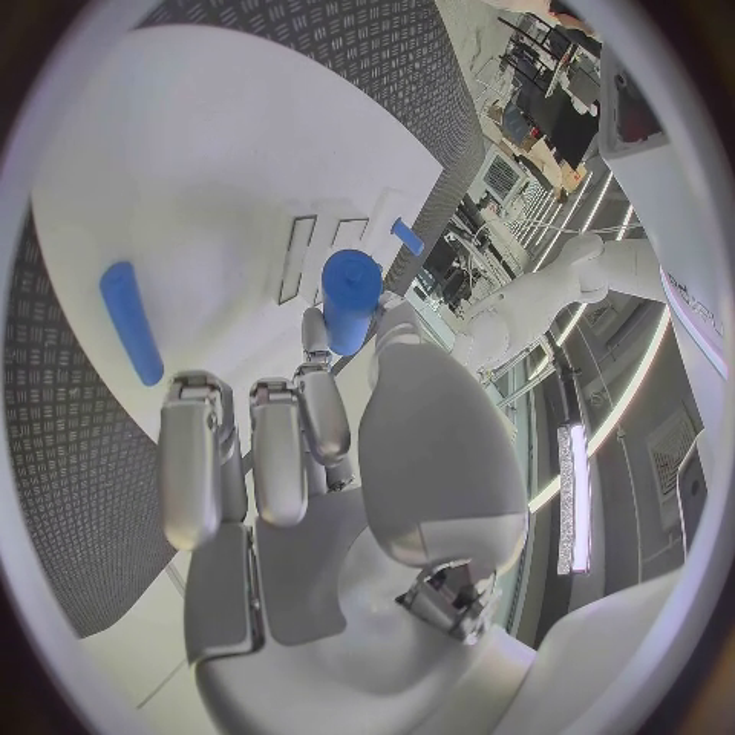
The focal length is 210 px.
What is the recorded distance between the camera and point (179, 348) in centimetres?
9.8

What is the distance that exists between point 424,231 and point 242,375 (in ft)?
1.368

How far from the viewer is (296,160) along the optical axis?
8.8 cm

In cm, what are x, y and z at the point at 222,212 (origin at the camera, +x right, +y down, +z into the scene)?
(-6.7, -6.0, 7.6)

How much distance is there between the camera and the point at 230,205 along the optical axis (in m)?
0.077

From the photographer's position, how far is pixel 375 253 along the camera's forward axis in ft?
0.820

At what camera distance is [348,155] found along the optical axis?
113mm

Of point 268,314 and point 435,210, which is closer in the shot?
point 268,314

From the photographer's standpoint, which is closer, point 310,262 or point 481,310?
point 310,262

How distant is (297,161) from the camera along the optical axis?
90 millimetres

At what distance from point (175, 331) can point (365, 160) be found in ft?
0.523

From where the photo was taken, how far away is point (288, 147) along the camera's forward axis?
8.0cm

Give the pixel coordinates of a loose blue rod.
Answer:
[130, 322]

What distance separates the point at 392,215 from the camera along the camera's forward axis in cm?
22.1

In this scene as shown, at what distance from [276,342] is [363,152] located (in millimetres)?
156

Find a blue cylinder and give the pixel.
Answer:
[351, 299]

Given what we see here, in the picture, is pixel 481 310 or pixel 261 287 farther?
pixel 481 310

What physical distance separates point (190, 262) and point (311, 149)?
0.268 ft

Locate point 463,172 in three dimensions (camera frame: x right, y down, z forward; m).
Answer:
(0.221, -0.336, 0.338)
